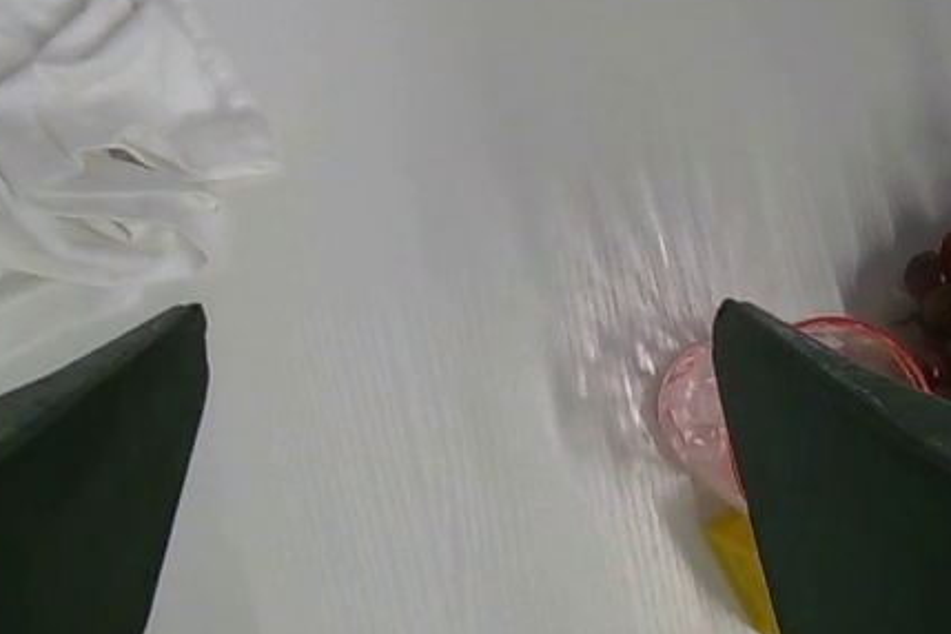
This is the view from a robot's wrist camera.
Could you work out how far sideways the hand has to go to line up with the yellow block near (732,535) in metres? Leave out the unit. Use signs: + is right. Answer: 0.116
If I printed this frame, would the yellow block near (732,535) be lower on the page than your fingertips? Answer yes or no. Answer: yes
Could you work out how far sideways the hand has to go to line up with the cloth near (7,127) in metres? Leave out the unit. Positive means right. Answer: -0.156
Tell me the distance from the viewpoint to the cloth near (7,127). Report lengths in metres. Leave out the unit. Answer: 0.295
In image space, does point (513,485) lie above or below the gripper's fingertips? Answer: below
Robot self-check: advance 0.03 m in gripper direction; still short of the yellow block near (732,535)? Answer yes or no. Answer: yes
